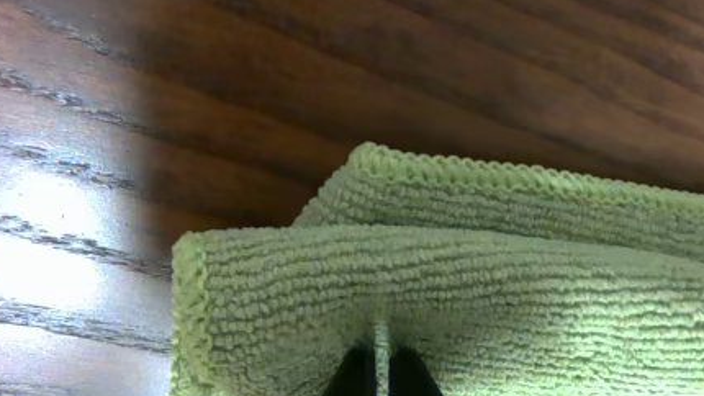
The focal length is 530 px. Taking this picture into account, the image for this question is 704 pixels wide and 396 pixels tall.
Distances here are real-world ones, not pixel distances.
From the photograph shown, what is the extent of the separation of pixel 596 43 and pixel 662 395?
0.069 metres

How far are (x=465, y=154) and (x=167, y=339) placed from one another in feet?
0.207

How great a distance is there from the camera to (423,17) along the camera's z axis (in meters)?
0.085

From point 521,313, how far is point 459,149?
3.1 centimetres

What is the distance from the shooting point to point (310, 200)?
93mm

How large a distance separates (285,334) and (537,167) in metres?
0.054

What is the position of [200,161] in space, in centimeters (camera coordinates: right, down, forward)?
(-2.4, -0.6, 8.6)

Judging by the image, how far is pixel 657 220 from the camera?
0.342 feet

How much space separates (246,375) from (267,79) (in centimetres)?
4.8

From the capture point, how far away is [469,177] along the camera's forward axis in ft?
0.304

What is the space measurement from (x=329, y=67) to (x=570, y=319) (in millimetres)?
60

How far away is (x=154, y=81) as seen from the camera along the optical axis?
3.16 inches

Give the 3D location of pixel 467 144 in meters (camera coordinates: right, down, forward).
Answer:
(0.021, -0.010, 0.095)

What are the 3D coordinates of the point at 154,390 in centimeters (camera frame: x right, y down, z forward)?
(-3.7, 3.6, 10.1)

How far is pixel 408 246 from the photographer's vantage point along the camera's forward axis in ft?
0.287

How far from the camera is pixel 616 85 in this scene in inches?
3.79

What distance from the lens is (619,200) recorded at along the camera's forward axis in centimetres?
10.1

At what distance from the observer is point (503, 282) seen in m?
0.090
